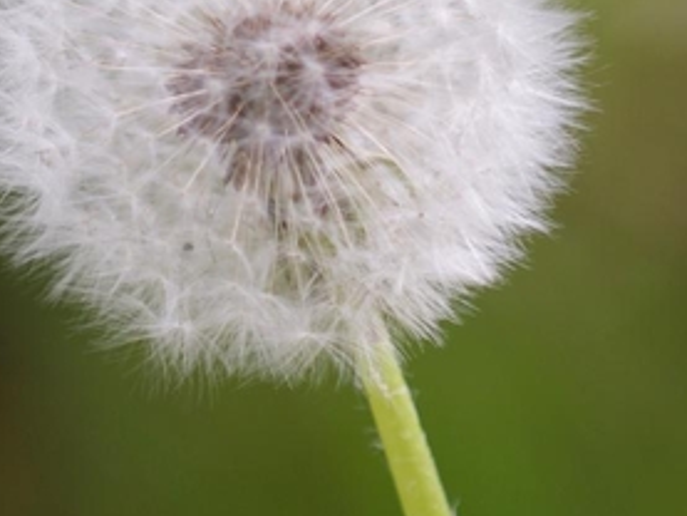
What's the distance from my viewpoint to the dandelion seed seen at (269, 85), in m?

Depth: 0.19 m.

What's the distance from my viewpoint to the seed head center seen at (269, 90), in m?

Depth: 0.19 m.

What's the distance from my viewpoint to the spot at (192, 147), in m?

Depth: 0.18 m.

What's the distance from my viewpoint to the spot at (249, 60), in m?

Depth: 0.19 m.

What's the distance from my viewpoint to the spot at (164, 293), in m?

Depth: 0.19 m.

